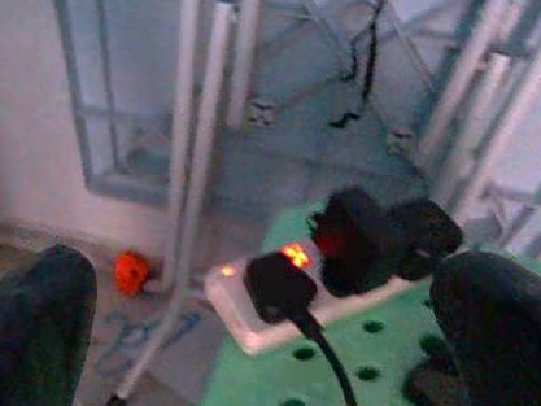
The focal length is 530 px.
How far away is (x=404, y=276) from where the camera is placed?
1.179 feet

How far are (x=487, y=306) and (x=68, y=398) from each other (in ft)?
0.227

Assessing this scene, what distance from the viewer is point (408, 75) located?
71.2cm

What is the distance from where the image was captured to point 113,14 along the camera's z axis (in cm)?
72.2

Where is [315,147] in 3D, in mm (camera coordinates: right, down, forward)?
(67, -83, 808)

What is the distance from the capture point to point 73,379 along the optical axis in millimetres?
84

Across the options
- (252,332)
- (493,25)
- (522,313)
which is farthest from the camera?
(493,25)

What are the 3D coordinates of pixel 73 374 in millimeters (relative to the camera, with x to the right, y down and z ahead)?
(-33, 29, 85)

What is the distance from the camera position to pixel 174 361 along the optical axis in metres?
0.996

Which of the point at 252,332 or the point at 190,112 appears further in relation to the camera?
the point at 190,112

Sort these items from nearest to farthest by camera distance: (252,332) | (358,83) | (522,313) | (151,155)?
(522,313) < (252,332) < (358,83) < (151,155)

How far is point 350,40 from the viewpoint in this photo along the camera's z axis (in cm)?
69.1

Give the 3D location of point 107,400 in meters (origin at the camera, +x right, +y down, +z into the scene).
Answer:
(-0.297, 0.359, 0.917)

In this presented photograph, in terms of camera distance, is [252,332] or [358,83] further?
[358,83]

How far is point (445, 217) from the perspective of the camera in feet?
1.256

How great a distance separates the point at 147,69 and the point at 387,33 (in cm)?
33.7

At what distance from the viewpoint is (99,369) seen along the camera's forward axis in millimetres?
964

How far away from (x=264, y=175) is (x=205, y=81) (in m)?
0.216

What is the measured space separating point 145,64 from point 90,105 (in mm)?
134

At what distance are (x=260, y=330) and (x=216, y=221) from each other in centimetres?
63.1

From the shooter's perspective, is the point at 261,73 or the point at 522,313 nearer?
the point at 522,313

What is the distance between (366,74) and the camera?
0.710 m

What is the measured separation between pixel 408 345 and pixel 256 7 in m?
0.455
